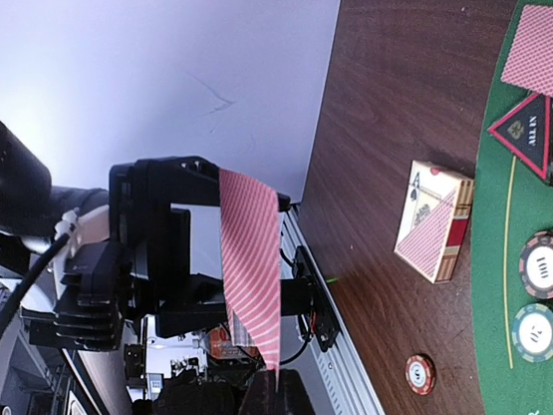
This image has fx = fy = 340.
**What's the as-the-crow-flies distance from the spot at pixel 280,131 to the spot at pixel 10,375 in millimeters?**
About 4445 millimeters

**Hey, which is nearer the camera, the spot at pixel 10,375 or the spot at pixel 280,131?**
The spot at pixel 280,131

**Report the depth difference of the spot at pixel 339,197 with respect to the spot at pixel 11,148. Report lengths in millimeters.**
About 334 millimeters

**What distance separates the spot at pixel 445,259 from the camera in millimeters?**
About 253 millimeters

